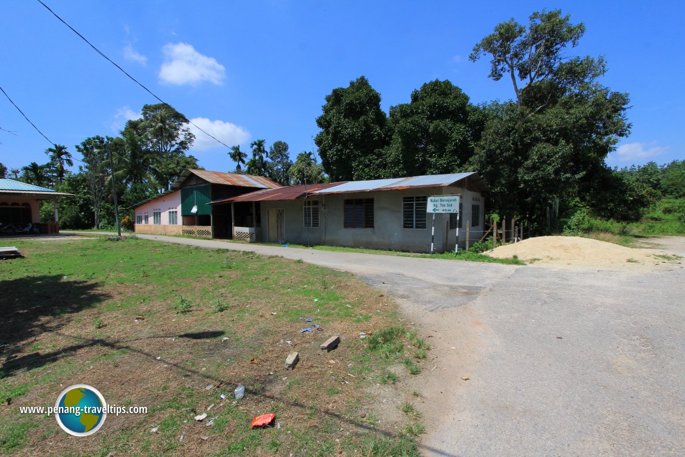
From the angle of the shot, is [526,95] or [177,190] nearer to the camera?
[526,95]

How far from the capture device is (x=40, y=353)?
4465 mm

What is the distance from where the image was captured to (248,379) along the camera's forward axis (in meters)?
3.70

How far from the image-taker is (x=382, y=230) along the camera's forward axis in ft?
59.4

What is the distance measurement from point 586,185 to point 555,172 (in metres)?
7.47

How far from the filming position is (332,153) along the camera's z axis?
29.6 metres

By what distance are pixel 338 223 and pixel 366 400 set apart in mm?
16725

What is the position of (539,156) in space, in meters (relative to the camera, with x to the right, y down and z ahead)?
(11.08, -4.05, 18.86)

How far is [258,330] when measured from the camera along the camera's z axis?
5117mm

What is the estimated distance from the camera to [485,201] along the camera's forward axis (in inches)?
862

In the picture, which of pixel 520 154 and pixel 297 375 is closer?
pixel 297 375

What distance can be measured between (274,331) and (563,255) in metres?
12.9

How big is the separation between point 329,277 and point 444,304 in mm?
3477

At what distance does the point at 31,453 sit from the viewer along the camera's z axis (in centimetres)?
268

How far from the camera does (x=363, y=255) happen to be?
51.2ft

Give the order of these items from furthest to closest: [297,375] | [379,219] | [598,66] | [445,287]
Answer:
[598,66] > [379,219] > [445,287] > [297,375]

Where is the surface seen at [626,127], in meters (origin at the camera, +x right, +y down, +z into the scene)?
(17.58, -6.24, 20.81)

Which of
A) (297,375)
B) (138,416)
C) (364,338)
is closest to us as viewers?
(138,416)

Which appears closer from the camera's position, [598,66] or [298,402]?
[298,402]

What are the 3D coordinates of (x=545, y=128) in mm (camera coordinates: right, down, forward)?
(11837, -5806, 19609)

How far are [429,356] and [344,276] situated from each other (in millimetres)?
5517

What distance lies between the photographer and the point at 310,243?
21.2m

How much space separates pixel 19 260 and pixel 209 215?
17691mm
